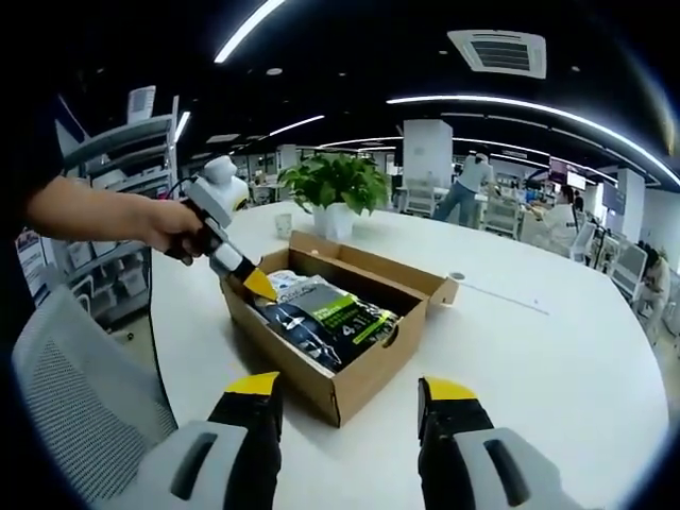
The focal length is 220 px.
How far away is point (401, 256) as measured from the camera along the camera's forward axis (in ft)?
2.04

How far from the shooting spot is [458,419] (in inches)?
2.51

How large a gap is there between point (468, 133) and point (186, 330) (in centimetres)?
677.6

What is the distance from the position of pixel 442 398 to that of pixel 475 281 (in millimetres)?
485

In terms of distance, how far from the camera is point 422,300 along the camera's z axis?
25.7cm

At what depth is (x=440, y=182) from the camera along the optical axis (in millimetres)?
4988

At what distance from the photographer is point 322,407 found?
0.650 feet

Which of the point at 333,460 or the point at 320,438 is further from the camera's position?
the point at 320,438

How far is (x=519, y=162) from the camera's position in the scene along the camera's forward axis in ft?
14.15

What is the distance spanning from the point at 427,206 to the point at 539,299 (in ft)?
10.25

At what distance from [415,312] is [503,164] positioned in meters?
6.83

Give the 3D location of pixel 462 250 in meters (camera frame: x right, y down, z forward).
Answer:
(0.374, -0.077, 0.677)

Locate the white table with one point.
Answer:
(553, 372)

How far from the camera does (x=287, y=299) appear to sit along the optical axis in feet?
0.98

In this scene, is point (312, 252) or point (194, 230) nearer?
point (194, 230)

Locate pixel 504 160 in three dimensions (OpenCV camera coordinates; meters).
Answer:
(4.303, -3.141, 4.594)

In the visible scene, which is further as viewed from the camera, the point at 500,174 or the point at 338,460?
the point at 500,174

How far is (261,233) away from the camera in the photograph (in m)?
0.89
